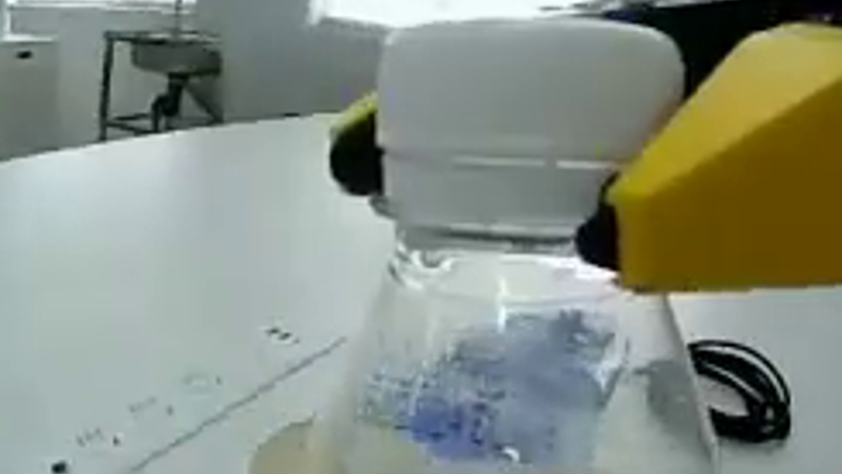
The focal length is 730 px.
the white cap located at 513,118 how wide Around 28 millimetres.
